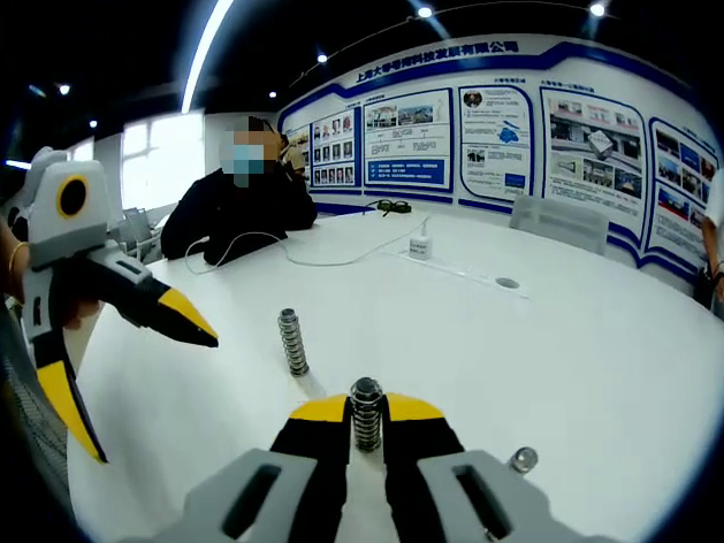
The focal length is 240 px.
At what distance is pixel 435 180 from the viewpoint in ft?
7.14

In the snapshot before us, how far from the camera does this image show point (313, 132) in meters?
3.30

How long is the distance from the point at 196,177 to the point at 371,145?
3213 millimetres

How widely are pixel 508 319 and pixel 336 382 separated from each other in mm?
208

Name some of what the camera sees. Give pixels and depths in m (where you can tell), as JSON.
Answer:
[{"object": "small spring", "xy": [366, 398], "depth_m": 0.101}, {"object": "table", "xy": [572, 365]}]

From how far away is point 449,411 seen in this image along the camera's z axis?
0.466 ft

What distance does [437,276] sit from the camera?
36.7cm

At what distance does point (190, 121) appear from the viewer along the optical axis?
291.9 cm

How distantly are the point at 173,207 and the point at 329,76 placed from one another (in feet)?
11.11

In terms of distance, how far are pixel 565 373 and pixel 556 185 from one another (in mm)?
1938

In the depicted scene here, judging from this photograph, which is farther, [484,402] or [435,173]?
[435,173]

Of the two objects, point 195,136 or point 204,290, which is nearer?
point 204,290

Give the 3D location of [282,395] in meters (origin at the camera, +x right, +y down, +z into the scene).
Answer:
(-0.061, 0.093, 0.159)

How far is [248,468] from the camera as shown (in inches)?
1.76

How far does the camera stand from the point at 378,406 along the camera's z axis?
102 millimetres

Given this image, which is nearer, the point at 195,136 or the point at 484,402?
the point at 484,402

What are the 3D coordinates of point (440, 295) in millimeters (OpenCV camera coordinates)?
(104, 31, 311)

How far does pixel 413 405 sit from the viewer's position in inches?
3.38
